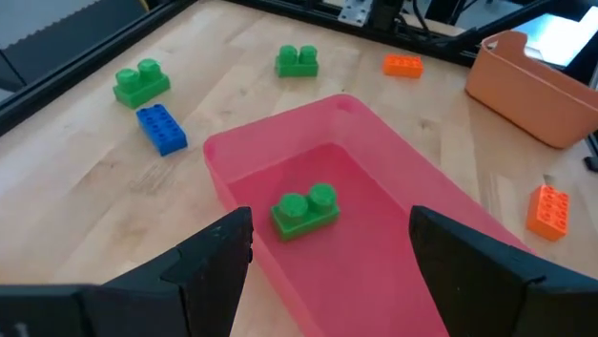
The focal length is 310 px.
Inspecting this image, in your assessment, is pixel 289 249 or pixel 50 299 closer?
pixel 50 299

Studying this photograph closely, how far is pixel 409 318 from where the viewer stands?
263 millimetres

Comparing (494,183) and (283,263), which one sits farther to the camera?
(494,183)

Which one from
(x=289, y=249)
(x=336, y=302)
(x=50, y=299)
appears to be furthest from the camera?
(x=289, y=249)

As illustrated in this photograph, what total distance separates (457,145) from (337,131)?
0.585ft

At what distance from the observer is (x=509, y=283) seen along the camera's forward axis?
6.0cm

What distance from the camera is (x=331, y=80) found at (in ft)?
1.616

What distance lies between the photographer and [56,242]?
10.54 inches

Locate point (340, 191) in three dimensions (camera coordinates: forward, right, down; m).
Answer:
(0.346, 0.047, 0.026)

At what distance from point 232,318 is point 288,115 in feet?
0.839

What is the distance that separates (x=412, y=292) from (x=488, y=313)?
9.27 inches

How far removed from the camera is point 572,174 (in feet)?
1.380

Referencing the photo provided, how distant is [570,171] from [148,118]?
559mm

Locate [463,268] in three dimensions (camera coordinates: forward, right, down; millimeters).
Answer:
(75, 40, 25)

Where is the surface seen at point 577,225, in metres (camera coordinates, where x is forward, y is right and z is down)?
(0.360, 0.330, 0.068)

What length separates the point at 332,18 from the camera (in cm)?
59.7

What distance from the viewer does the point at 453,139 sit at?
0.435 meters

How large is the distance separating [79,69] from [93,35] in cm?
216.6

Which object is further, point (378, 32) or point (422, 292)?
point (378, 32)

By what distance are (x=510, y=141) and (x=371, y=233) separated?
0.961 ft

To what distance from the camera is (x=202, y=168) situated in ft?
1.127

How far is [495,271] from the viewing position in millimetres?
64

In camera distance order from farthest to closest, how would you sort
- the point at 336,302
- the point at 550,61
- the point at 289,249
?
the point at 550,61 > the point at 289,249 > the point at 336,302
